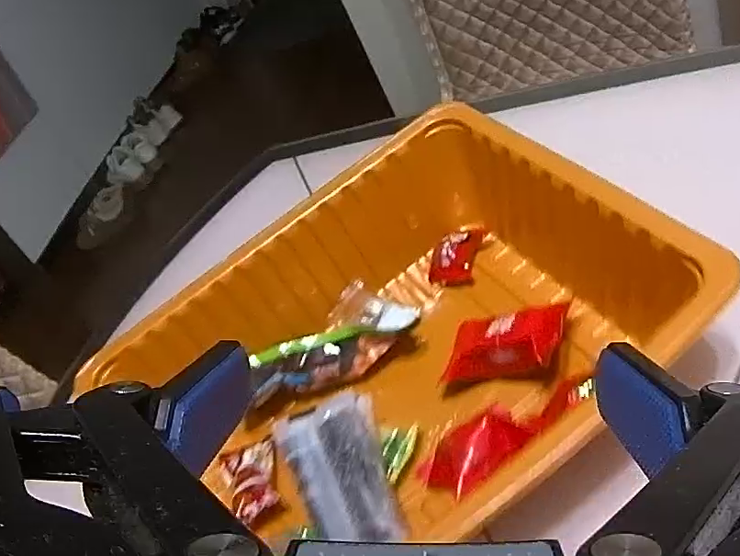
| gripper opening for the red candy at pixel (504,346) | 1 inch |
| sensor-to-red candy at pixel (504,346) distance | 12 inches |
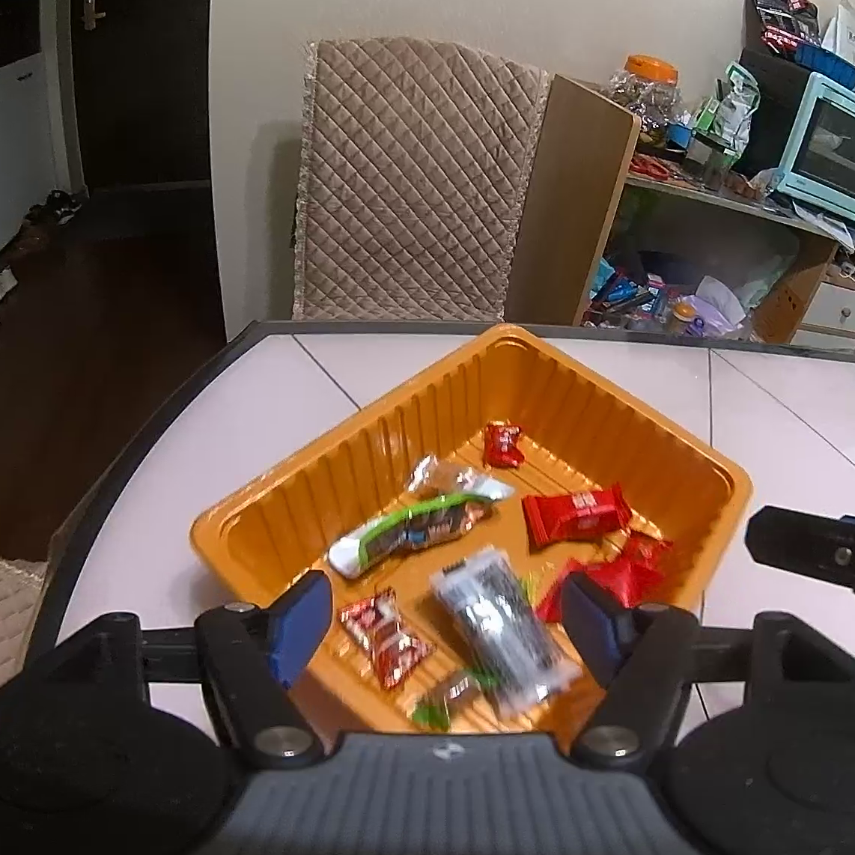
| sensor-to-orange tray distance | 15 inches |
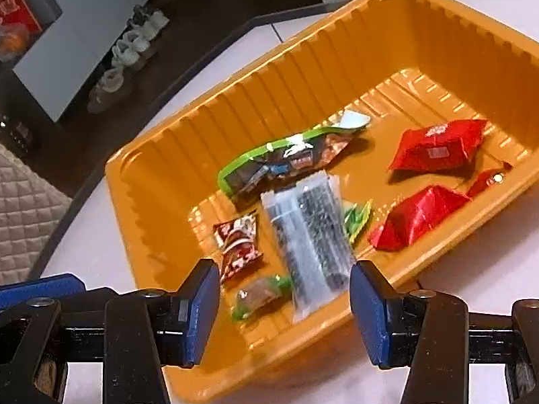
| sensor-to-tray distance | 15 inches |
